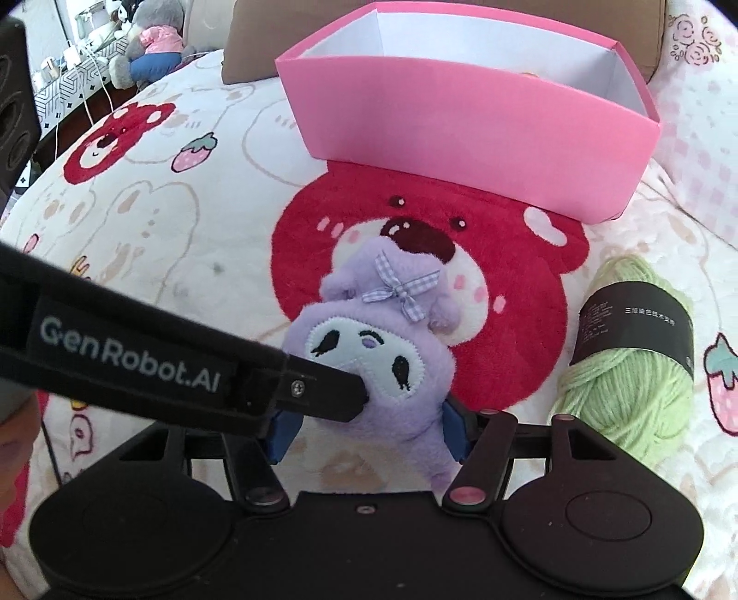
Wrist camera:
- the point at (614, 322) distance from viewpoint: 0.132 m
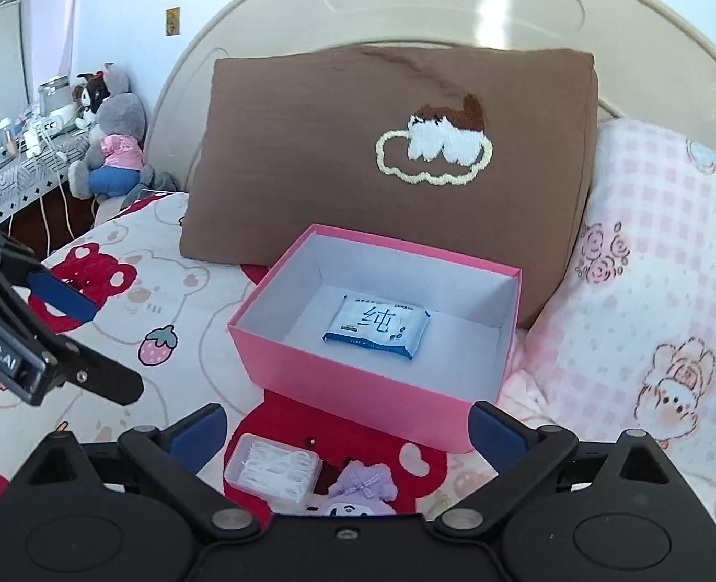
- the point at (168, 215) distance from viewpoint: 0.779 m
